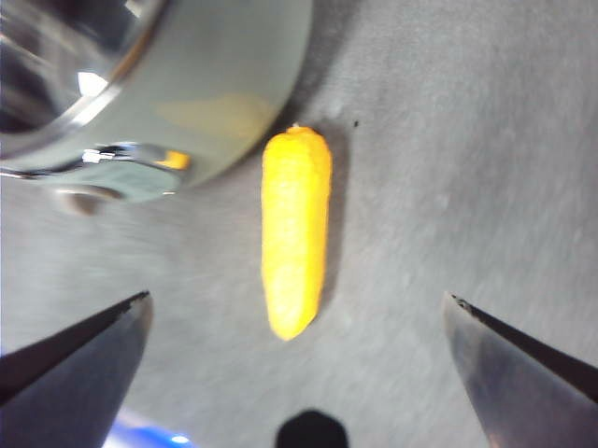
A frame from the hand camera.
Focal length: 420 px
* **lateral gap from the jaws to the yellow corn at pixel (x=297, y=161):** Left 0.006 metres
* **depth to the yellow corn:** 0.262 metres
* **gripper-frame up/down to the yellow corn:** Up 0.013 metres
